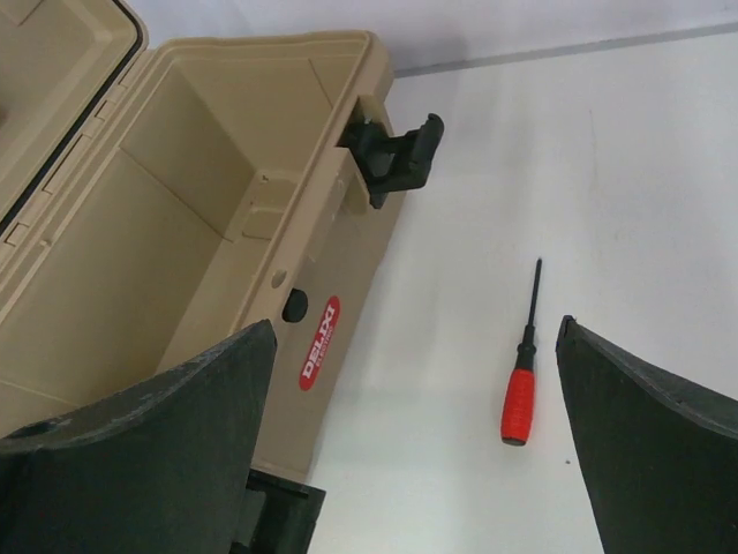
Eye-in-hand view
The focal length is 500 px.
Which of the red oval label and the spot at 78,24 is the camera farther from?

spot at 78,24

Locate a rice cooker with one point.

not visible

